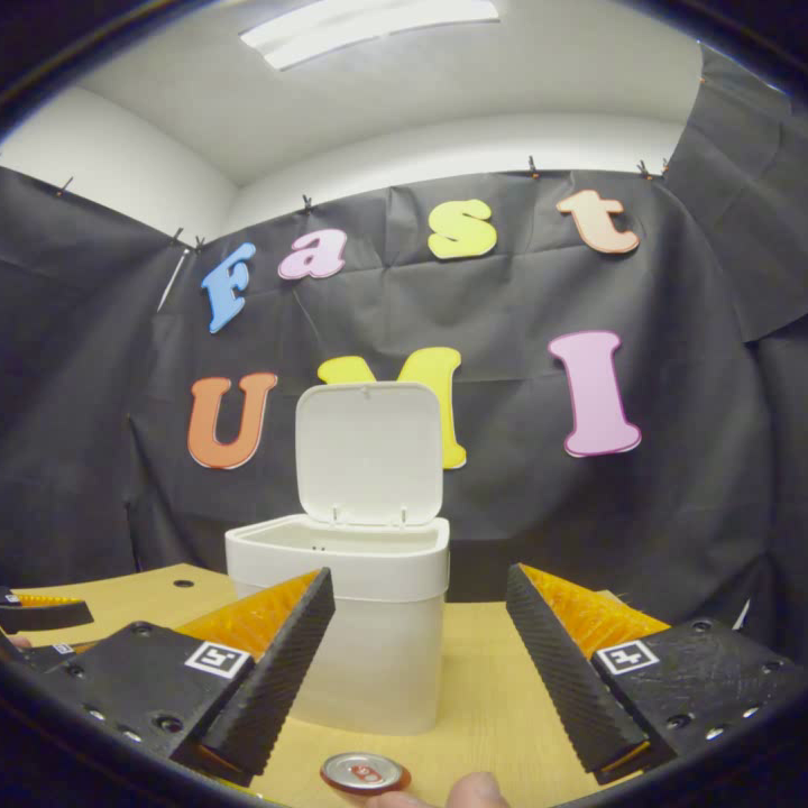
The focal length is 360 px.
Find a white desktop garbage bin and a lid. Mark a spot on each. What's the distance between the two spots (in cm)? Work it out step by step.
White desktop garbage bin: pixel (369, 531), depth ≈ 42.6 cm
Lid: pixel (369, 422), depth ≈ 44.8 cm
Difference across the image ≈ 15.4 cm
Depth difference = 44.8 − 42.6 = 2.2 cm
Distance = √(difference across the image² + depth difference²) = √(15.4² + 2.2²) = 15.6 cm
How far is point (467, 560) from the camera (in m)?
0.691
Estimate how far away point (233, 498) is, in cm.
83.6
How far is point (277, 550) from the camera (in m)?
0.261
